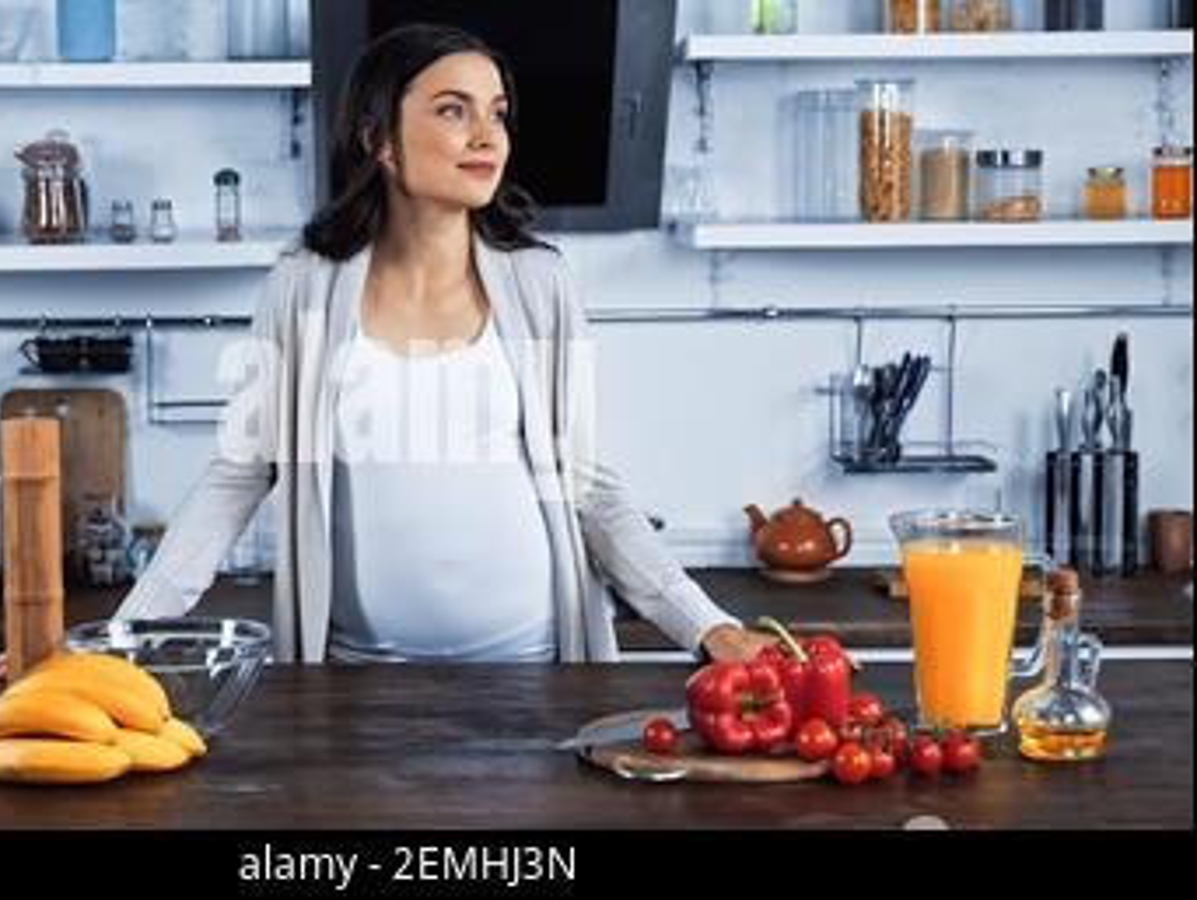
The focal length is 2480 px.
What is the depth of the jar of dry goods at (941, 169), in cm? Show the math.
Opposite edges: (944, 128), (944, 220)
Physical size across the line of sight ≈ 16.8 cm
Size in the image = 220 − 128 = 92 px
Distance from the camera = focal length × physical size ÷ size in the image = 2480 × 16.8 ÷ 92 = 452.9 cm
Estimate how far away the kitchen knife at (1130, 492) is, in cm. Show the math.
Opposite edges: (1131, 410), (1130, 575)
Physical size across the line of sight ≈ 30.5 cm
Size in the image = √((1131 − 1130)² + (575 − 410)²) = 165 px
Distance from the camera = focal length × physical size ÷ size in the image = 2480 × 30.5 ÷ 165 = 458.4 cm
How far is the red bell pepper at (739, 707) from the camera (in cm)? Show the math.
Opposite edges: (685, 708), (793, 708)
Physical size across the line of sight ≈ 9.6 cm
Size in the image = 793 − 685 = 108 px
Distance from the camera = focal length × physical size ÷ size in the image = 2480 × 9.6 ÷ 108 = 220.4 cm
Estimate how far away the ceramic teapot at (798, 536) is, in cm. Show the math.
Opposite edges: (749, 536), (853, 536)
Physical size across the line of sight ≈ 18.8 cm
Size in the image = 853 − 749 = 104 px
Distance from the camera = focal length × physical size ÷ size in the image = 2480 × 18.8 ÷ 104 = 448.3 cm
